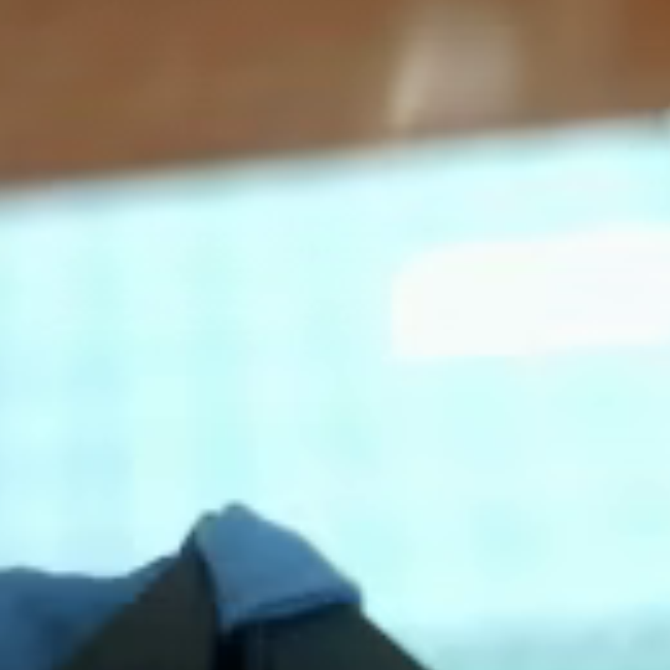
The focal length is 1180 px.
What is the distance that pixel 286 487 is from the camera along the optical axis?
0.697 meters

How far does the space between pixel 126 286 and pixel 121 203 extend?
0.074 meters

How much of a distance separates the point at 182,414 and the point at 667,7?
495mm

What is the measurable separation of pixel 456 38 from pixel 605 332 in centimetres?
28.5

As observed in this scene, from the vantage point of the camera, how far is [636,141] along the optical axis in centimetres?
84.8

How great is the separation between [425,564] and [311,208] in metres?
0.273

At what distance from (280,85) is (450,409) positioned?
0.307 metres

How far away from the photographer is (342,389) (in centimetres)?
73.6

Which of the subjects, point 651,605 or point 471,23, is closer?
point 651,605

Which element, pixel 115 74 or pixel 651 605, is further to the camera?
pixel 115 74

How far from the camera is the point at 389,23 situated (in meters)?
0.924

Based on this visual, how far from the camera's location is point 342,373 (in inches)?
29.25

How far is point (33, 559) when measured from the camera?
67.2 cm

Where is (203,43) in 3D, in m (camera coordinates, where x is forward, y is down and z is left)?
(0.918, -0.228, 0.103)

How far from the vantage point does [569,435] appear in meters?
0.713

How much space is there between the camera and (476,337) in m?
0.755

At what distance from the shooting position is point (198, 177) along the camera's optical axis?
0.842 meters

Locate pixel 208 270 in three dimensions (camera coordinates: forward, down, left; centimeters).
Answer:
(79.5, -4.4, 8.5)

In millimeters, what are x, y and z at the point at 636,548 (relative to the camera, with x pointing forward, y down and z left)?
(670, 118, -165)

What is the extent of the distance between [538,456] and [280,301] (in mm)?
194
